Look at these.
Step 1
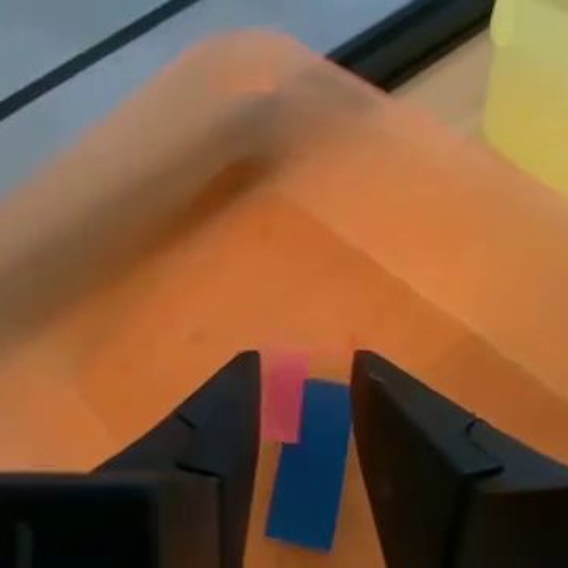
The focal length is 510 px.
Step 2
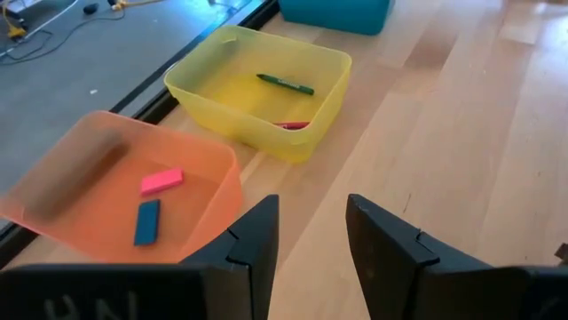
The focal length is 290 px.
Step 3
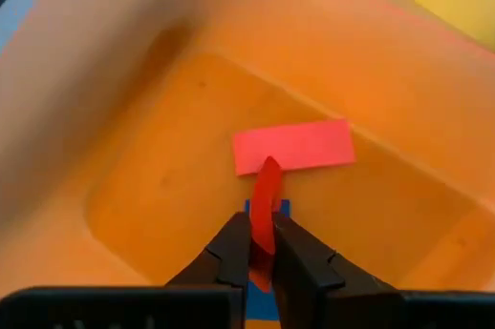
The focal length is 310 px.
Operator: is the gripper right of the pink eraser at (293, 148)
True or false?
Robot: false
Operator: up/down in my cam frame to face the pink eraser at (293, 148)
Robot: up
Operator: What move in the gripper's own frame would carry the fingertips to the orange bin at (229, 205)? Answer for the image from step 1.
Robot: 2.4 cm to the left, 1.7 cm up and 10.8 cm forward
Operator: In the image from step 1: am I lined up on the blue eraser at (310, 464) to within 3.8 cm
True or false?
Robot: false
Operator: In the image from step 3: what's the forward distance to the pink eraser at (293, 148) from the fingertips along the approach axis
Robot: 3.2 cm
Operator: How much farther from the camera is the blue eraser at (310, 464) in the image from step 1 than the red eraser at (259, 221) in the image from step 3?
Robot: 5.6 cm
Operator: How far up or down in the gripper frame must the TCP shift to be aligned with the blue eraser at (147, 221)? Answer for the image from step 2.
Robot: 10.2 cm down
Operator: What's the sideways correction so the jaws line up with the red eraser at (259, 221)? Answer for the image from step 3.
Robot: 0.2 cm to the left
